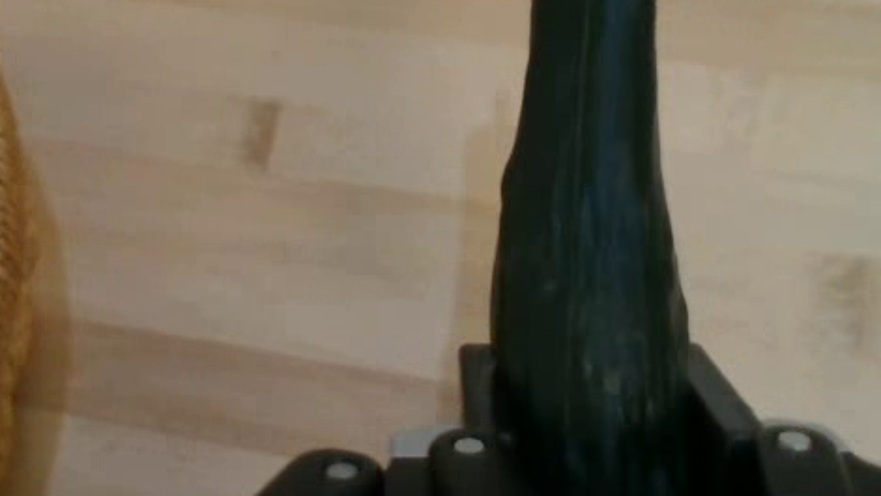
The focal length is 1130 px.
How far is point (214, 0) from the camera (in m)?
0.330
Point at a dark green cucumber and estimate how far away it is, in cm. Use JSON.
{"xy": [590, 313], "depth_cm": 16.3}
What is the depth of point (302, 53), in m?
0.319
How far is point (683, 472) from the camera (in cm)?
15.7
